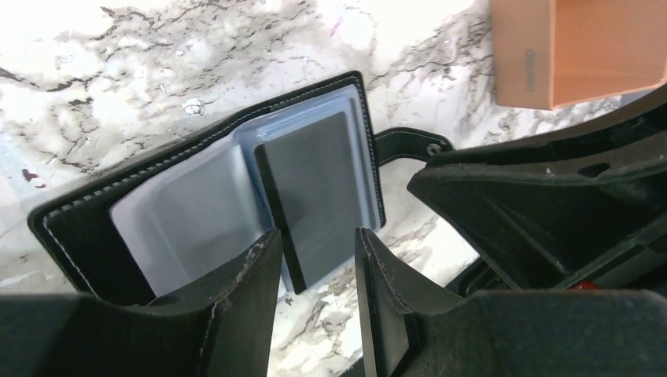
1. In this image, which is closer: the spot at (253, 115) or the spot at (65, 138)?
the spot at (65, 138)
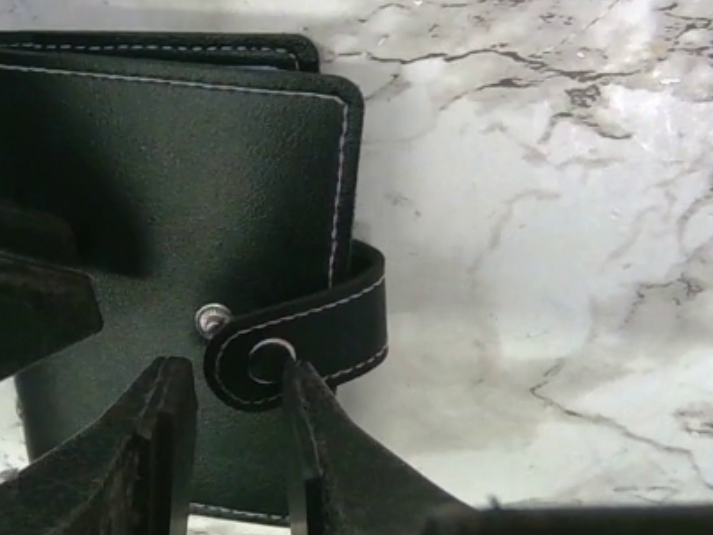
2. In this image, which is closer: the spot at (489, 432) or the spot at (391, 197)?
the spot at (391, 197)
